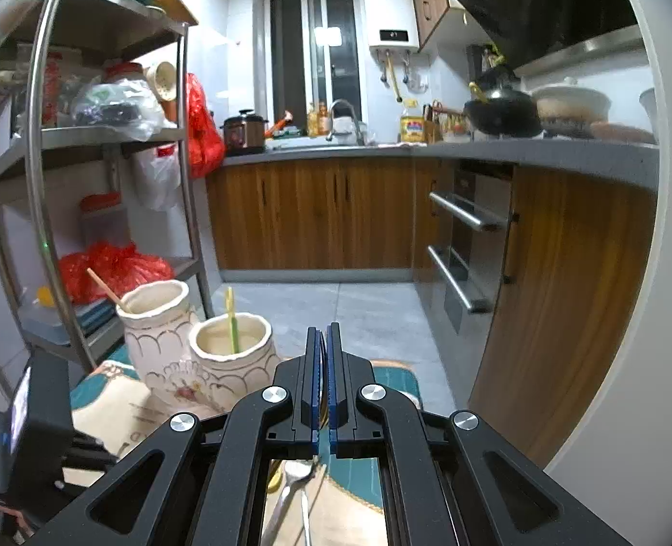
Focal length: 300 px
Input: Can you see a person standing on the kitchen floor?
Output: No, nobody is there.
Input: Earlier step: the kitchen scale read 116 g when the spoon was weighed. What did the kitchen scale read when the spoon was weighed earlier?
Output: 116 g
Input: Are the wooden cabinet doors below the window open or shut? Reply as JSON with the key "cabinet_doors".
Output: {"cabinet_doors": "shut"}
Input: What distance separates the holder located at (199,354) from the camera? Tell me briefly.
Output: 0.23m, roughly.
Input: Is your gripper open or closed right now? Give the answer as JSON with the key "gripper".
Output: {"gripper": "closed"}
